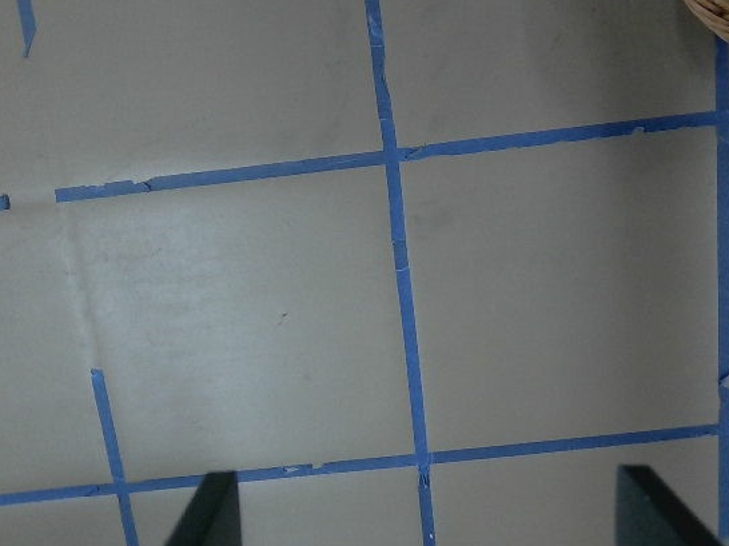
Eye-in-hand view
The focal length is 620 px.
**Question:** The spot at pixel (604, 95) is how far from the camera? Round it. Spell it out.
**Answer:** seventeen inches

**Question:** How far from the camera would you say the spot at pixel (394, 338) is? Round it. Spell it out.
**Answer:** nineteen inches

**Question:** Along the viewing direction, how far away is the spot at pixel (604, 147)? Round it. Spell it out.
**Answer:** seventeen inches

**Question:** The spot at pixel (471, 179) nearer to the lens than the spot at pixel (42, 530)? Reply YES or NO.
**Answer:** YES

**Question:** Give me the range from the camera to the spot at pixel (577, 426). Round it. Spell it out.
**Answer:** nineteen inches

